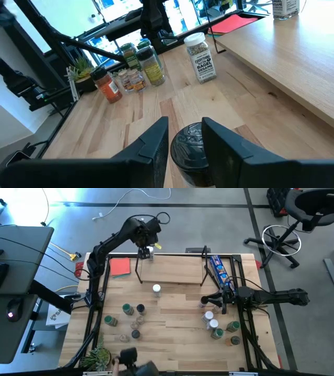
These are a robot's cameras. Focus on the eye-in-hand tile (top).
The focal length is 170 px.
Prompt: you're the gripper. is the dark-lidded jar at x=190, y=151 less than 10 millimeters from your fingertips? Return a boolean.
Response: False

